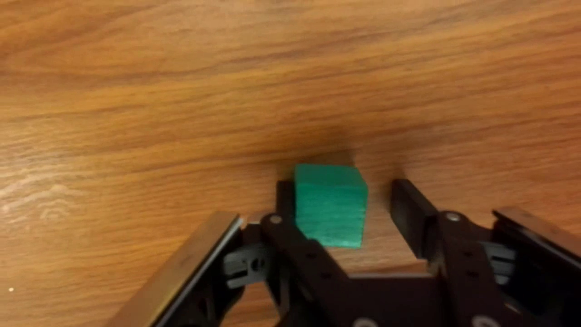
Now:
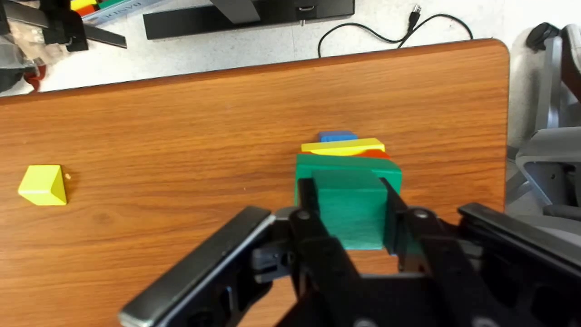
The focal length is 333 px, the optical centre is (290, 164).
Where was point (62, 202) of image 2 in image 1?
out of view
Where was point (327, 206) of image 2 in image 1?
moved
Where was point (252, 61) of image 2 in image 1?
out of view
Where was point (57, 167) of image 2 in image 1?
out of view
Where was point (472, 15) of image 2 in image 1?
out of view
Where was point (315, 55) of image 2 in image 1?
out of view
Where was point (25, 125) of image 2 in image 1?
out of view
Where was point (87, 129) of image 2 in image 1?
out of view
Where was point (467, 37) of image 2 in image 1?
out of view
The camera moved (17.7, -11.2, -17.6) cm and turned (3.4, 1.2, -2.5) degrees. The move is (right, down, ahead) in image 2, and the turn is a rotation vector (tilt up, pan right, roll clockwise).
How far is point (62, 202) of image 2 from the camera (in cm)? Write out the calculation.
Match in image 1: out of view, so can't triangulate
Depth by eye ≈ 32.9 cm
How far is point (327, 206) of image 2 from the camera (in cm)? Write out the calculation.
Match in image 1: it moved, so can't triangulate
Depth by eye ≈ 15.2 cm
